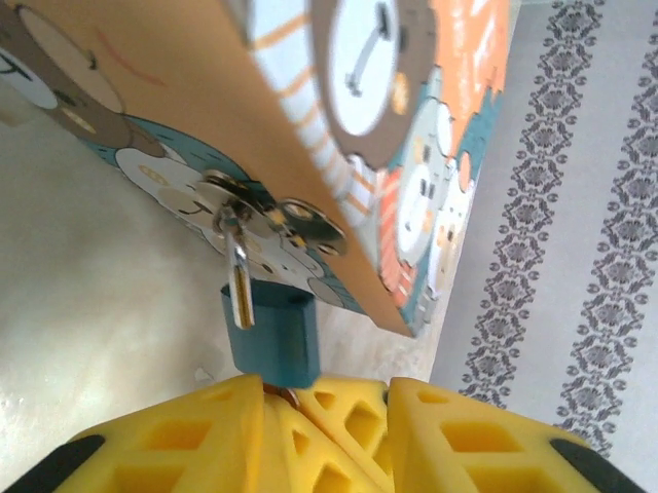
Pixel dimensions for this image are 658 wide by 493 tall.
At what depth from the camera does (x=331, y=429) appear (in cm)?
11.0

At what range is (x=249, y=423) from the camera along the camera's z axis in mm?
78

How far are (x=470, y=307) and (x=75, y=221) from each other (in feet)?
2.012

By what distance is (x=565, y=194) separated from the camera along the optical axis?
1.936 feet

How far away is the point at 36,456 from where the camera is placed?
0.106 m

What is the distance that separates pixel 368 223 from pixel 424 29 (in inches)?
1.64

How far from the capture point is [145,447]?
66mm

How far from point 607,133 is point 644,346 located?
11.83 inches

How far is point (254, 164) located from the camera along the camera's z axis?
6.6 centimetres

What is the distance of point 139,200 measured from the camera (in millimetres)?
116

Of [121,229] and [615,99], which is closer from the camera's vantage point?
[121,229]

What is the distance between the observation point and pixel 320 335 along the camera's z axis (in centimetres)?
23.9

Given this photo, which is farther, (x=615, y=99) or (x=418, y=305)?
(x=615, y=99)

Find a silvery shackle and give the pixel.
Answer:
(239, 282)

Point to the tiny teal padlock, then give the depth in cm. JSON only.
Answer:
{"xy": [269, 340], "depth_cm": 10.0}

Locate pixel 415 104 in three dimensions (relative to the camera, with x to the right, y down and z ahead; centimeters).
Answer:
(2.0, -3.1, 8.7)

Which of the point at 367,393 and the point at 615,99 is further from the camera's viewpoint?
the point at 615,99

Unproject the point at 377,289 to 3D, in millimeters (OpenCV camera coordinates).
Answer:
(14, 10, 101)

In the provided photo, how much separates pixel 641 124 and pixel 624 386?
0.361 metres
